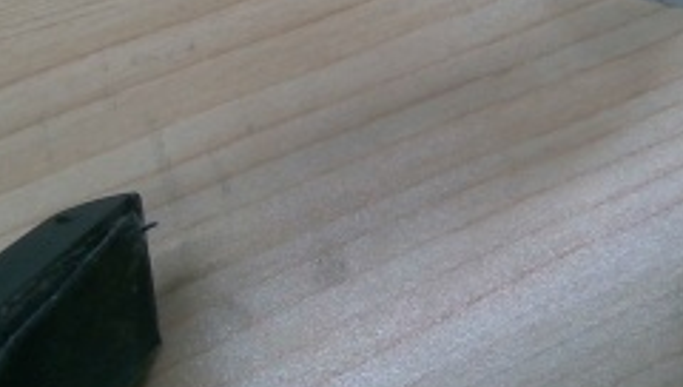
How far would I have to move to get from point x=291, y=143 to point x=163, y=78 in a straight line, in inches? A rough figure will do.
It's about 1 inch.

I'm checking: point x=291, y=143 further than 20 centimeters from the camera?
no

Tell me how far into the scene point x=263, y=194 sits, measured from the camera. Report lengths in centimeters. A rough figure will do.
The camera is 11 centimeters from point x=263, y=194.

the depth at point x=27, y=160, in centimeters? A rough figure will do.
About 11 centimeters.

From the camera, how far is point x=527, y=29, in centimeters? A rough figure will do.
Roughly 12 centimeters from the viewpoint.

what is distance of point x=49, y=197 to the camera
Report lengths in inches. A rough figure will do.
Somewhere near 4 inches.

